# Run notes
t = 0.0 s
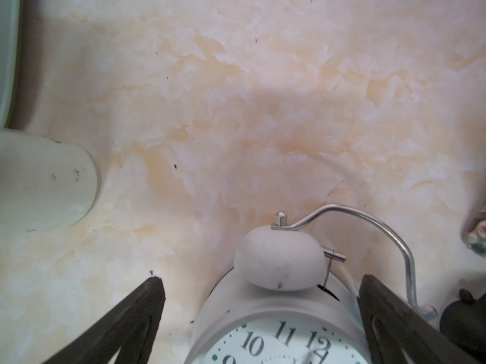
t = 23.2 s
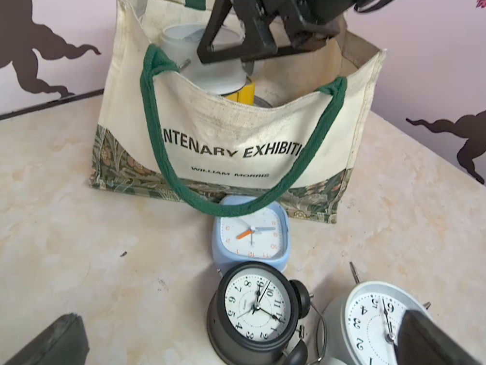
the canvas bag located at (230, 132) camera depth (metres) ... 0.282
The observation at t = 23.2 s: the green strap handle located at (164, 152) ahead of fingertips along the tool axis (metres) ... 0.206
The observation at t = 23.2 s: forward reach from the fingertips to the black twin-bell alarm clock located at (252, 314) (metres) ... 0.150
